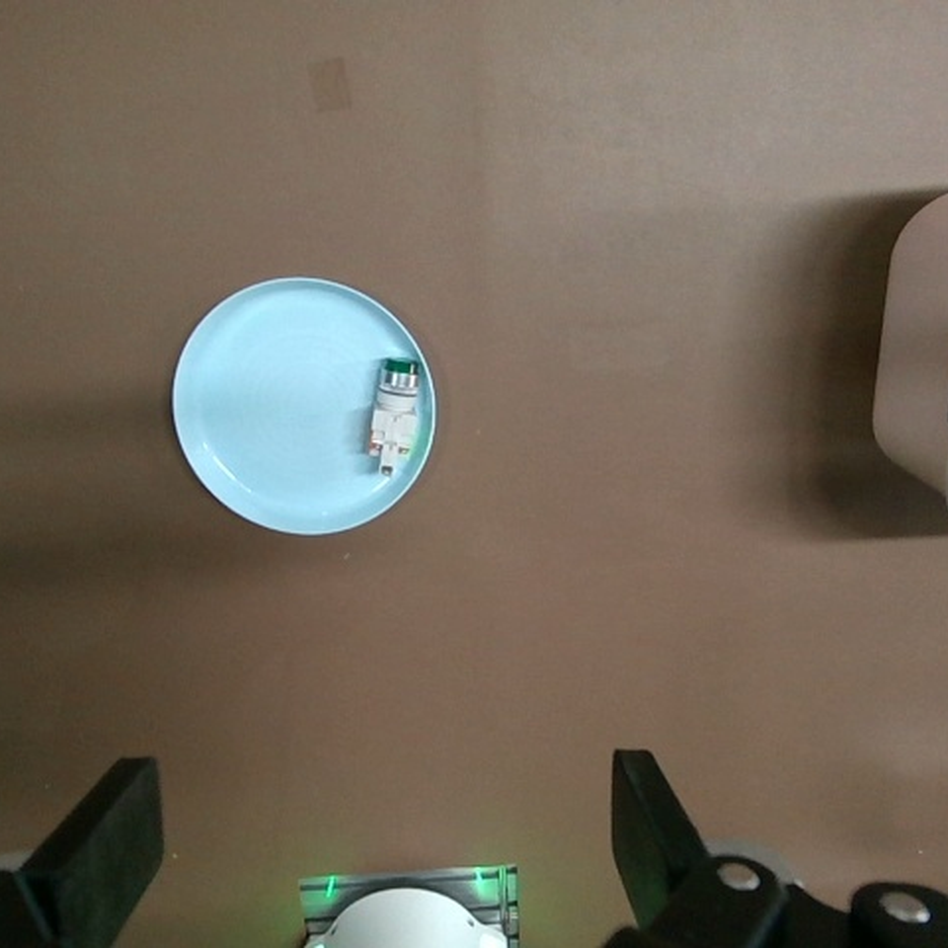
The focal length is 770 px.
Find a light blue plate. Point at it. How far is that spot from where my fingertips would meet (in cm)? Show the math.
Where the fingertips would meet: pixel (391, 772), depth ≈ 16.4 cm
Light blue plate: pixel (277, 376), depth ≈ 54.4 cm
Ahead = object depth − fingertip depth = 54.4 − 16.4 = 38.0 cm
Right of the fingertips ≈ -10.5 cm
Down from the fingertips ≈ -13.8 cm
Distance = √(ahead² + right² + down²) = √(38.0² + (-10.5)² + (-13.8)²) = 41.8 cm
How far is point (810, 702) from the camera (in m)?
0.640
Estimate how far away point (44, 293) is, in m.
0.524
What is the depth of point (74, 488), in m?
0.567
